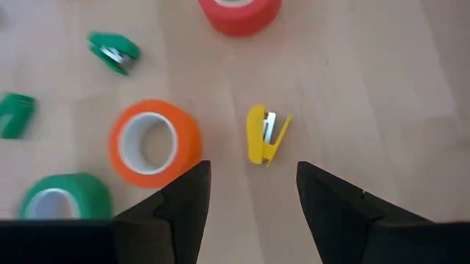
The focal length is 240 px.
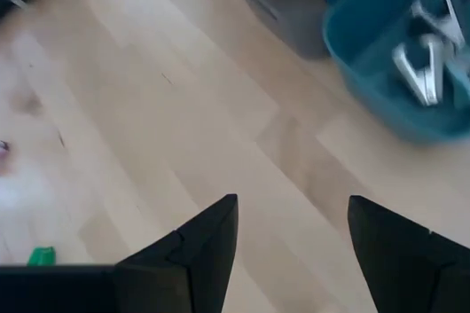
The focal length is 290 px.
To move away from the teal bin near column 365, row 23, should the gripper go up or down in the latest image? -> down
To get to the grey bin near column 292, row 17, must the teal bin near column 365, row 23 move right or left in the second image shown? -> left
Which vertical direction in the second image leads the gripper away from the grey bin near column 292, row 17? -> down
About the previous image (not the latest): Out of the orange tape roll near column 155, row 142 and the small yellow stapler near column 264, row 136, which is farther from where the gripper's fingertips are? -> orange tape roll
